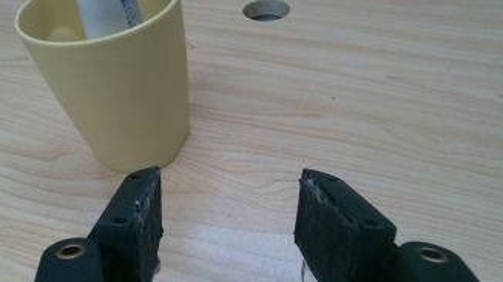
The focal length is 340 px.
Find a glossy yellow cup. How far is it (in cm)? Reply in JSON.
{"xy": [116, 74], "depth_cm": 16.1}
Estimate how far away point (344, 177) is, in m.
0.212
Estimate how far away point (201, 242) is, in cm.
19.4
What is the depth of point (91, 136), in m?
0.205
